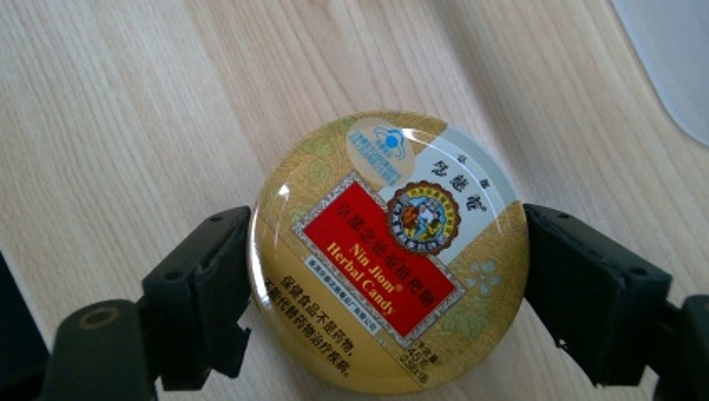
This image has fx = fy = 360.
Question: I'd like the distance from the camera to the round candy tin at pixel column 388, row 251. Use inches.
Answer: 3.2 inches

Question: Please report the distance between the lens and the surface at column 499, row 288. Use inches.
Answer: 3.2 inches

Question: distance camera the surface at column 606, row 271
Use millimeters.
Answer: 65 millimeters

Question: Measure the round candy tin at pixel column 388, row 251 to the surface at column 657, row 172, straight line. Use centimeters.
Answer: 9.6 centimeters

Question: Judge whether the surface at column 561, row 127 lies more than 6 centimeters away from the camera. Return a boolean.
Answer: true

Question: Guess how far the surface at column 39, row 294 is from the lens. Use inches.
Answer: 4.3 inches

